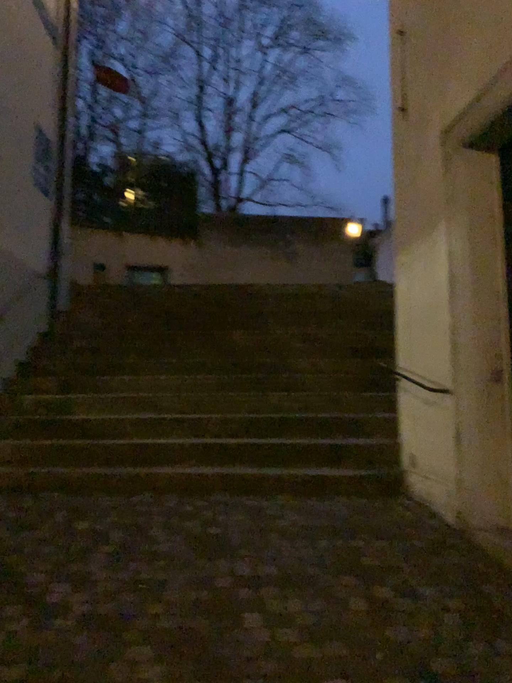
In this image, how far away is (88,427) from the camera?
4652mm

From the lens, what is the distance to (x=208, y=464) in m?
4.11

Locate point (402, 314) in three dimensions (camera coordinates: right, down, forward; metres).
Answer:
(0.97, -0.13, 3.73)

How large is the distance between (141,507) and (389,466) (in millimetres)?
1797

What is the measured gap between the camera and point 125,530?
3021 millimetres

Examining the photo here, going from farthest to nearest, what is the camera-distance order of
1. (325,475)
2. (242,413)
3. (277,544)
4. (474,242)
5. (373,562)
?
(242,413) > (325,475) > (474,242) > (277,544) > (373,562)

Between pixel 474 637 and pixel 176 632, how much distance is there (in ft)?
3.59

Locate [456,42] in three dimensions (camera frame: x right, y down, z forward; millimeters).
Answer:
(1077, -1560, 3049)

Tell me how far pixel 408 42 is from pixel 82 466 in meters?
3.65

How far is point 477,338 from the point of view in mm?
2988

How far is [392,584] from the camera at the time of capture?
2.45 meters

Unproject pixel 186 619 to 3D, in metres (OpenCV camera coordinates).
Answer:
(-0.26, 1.09, 2.18)

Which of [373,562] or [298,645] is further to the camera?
[373,562]

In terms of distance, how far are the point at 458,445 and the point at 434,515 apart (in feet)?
1.63

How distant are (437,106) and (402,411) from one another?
6.19 feet

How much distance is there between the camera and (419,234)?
3.49m

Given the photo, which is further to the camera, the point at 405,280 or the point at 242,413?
the point at 242,413

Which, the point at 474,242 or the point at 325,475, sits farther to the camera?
the point at 325,475

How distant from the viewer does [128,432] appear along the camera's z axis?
4.56 m

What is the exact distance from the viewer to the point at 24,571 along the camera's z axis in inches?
102

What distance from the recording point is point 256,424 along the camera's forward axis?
4.72m

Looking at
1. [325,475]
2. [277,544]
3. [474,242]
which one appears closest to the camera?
[277,544]

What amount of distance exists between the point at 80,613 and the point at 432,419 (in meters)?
2.11
